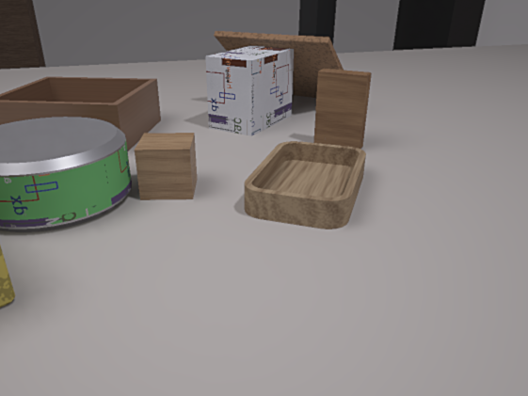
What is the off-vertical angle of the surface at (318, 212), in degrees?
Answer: 0 deg.
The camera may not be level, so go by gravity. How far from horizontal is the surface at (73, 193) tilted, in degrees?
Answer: 90 deg.
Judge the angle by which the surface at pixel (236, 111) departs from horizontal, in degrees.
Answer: 90 deg.
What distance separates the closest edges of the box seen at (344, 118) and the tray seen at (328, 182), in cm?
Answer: 3.6 centimetres.
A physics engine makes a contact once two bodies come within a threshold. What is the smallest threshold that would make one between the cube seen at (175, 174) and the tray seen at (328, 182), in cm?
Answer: 3.0 centimetres.
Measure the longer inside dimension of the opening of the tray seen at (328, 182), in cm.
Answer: 7.4 centimetres.
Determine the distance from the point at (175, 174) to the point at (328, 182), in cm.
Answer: 8.6 centimetres.
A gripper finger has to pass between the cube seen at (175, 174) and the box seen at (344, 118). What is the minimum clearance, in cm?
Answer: 10.0 centimetres.
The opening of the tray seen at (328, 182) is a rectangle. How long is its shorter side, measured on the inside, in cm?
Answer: 4.6 centimetres.
